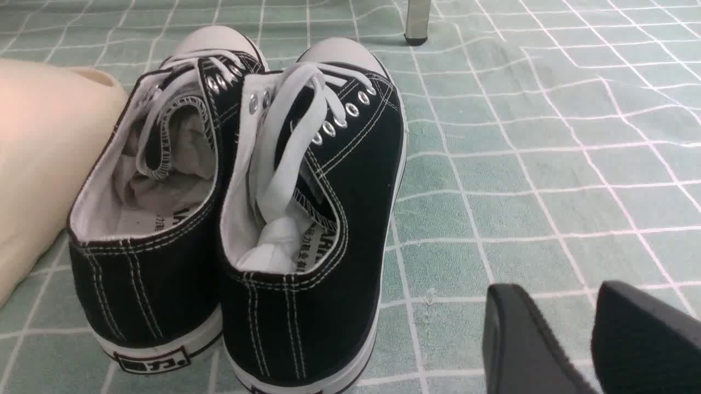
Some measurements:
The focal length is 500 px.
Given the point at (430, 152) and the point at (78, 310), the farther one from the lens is the point at (430, 152).
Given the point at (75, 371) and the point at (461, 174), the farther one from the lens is the point at (461, 174).
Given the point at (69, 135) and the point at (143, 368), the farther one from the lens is the point at (69, 135).
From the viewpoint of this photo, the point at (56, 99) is 31.9 centimetres away.
